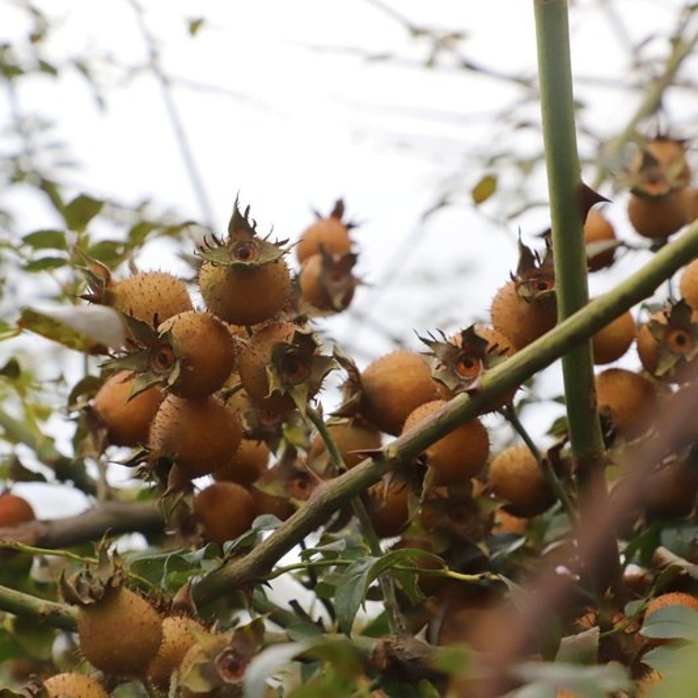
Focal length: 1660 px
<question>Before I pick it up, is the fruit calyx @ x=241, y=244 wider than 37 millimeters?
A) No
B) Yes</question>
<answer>A</answer>
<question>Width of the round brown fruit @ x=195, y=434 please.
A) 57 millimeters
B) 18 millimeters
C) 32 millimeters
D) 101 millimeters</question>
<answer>B</answer>
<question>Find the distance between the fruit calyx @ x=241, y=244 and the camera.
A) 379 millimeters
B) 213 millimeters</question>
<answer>A</answer>
